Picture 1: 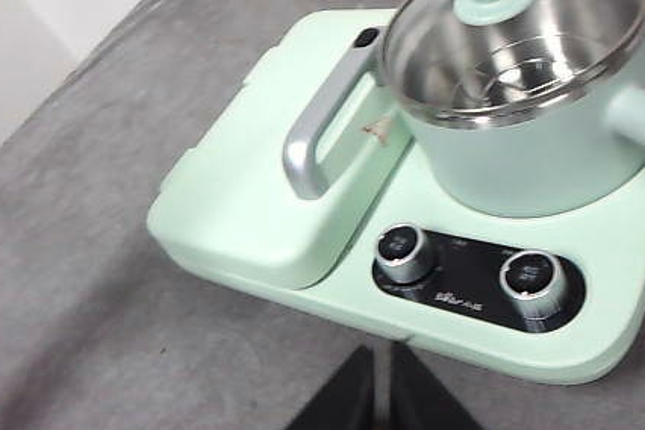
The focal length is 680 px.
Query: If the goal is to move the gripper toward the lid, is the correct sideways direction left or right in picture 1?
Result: right
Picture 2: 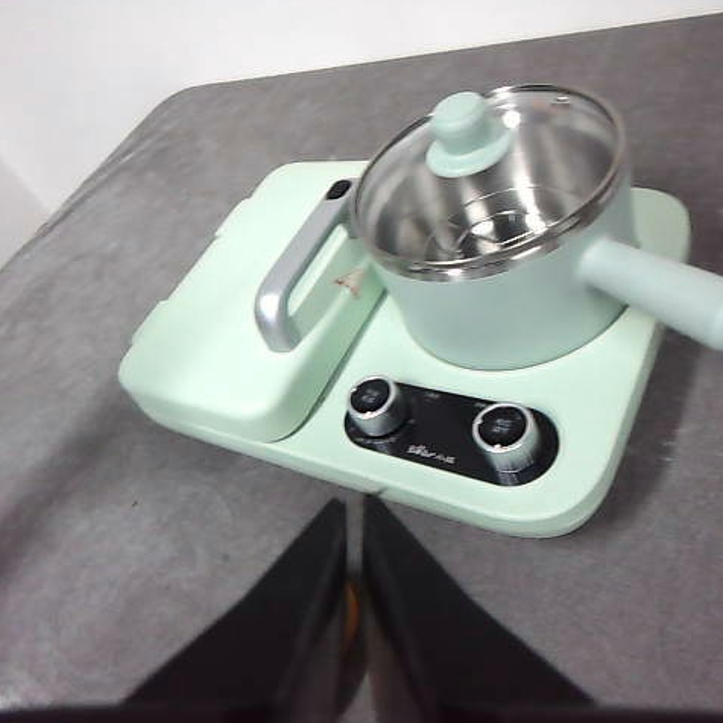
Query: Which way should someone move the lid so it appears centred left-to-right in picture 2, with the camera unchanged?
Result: left
